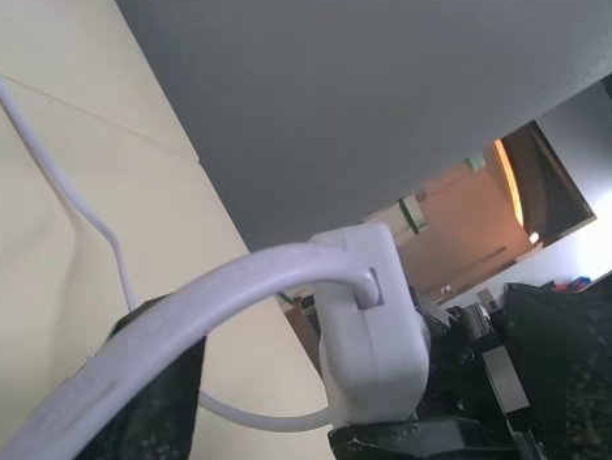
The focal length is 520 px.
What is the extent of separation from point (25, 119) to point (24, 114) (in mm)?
10

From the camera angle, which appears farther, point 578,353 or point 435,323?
point 435,323

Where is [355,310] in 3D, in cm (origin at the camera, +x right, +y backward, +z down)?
(0.8, -8.4, 1.3)

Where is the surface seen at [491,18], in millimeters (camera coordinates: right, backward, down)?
(237, -663, -270)

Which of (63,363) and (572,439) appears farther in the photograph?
(63,363)

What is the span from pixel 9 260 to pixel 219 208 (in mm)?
387

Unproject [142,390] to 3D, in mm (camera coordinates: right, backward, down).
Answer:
(-22, -68, 21)

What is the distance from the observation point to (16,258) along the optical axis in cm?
24.7

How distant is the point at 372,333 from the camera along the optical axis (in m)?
0.081

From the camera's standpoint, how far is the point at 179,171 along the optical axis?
0.539 meters

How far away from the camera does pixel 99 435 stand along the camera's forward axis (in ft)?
0.203

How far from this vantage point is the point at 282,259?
7.1 centimetres

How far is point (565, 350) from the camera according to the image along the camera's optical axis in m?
0.077

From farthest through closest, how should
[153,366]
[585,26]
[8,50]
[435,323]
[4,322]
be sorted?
1. [585,26]
2. [8,50]
3. [4,322]
4. [435,323]
5. [153,366]

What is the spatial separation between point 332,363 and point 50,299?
8.38 inches

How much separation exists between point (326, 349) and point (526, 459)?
0.081m

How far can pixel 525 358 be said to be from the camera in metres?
0.090

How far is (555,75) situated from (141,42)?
21.63 inches

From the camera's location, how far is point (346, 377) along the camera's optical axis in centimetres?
8.1

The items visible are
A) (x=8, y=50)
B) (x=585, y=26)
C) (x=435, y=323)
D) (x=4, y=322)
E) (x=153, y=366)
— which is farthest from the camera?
(x=585, y=26)

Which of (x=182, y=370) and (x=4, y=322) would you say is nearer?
(x=182, y=370)

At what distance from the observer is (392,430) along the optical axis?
0.317ft

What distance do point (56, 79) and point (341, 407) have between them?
1.248 ft
